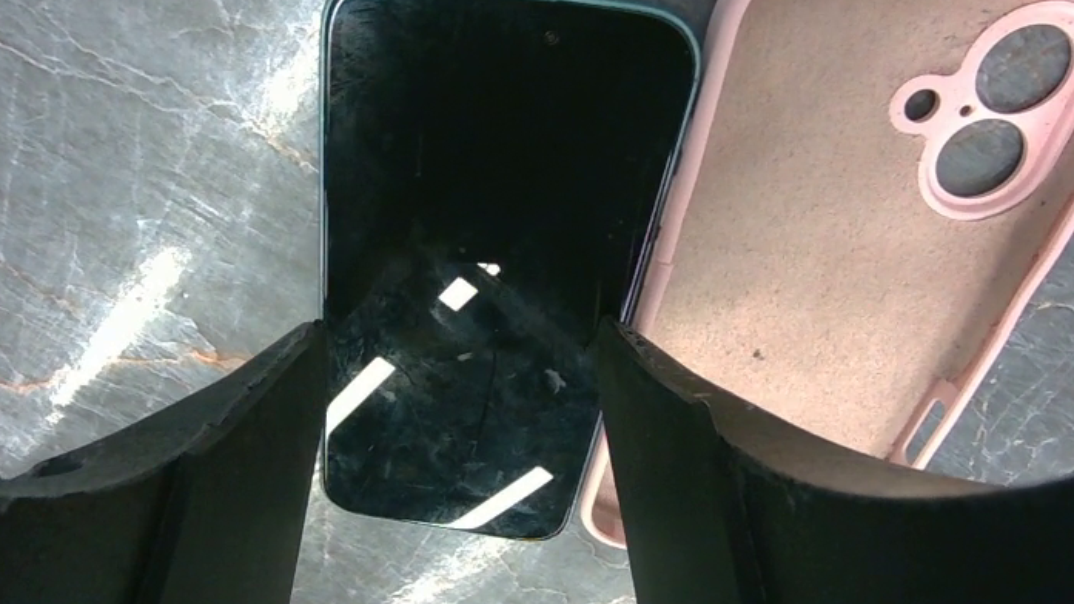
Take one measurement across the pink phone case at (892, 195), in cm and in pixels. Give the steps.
True size: about 8.5 cm
Edges: (684, 142), (1066, 241)
Size in pixels = sqrt((1066 - 684)^2 + (241 - 142)^2) = 395 px
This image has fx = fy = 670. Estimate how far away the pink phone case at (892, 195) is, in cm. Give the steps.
Distance = focal length * true size / size in pixels = 670 * 8.5 / 395 = 14.4 cm
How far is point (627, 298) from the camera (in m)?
0.154
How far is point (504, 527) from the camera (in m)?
0.193
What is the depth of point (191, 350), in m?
0.179
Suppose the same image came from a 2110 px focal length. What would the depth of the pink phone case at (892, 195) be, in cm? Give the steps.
Distance = focal length * true size / size in pixels = 2110 * 8.5 / 395 = 45.4 cm
